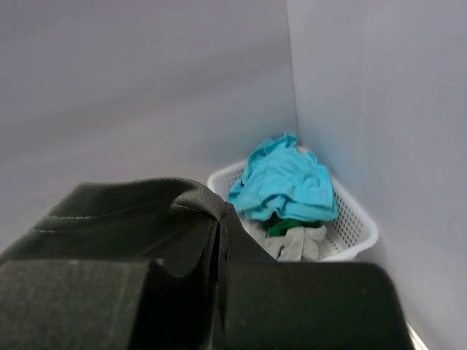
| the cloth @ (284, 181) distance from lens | 0.615 m. |
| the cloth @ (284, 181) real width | 0.209 m. |
